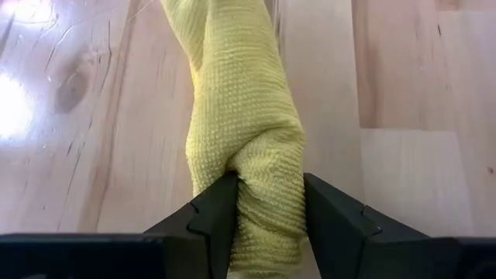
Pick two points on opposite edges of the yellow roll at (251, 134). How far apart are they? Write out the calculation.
Physical span ≈ 4.8 cm
Edge pixels: (185, 145), (302, 126)
Span in pixels = sqrt((302 - 185)^2 + (145 - 126)^2) = 119 px
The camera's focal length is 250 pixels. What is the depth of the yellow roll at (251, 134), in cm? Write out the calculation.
Distance from the camera = focal length * physical span / span in pixels = 250 * 4.8 / 119 = 10.1 cm
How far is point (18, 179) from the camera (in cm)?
11.8
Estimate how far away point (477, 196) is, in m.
0.105
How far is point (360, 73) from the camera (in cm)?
12.2
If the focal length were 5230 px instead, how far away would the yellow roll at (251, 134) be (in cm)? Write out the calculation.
Distance from the camera = focal length * physical span / span in pixels = 5230 * 4.8 / 119 = 211.0 cm
